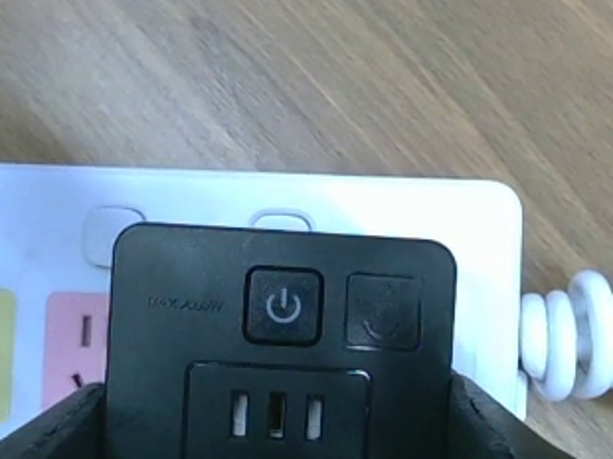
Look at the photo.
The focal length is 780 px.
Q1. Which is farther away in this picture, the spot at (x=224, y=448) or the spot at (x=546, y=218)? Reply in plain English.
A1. For the spot at (x=224, y=448) versus the spot at (x=546, y=218), the deeper object is the spot at (x=546, y=218).

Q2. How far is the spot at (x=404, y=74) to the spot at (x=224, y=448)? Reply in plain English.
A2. As the crow flies, the spot at (x=404, y=74) to the spot at (x=224, y=448) is 14 cm.

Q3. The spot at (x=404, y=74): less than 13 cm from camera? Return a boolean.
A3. False

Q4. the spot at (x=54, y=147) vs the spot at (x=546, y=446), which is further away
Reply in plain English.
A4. Depth comparison of the spot at (x=54, y=147) and the spot at (x=546, y=446): the farther is the spot at (x=54, y=147).

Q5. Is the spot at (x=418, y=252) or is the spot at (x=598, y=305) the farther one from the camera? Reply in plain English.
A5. For the spot at (x=418, y=252) versus the spot at (x=598, y=305), the deeper object is the spot at (x=598, y=305).

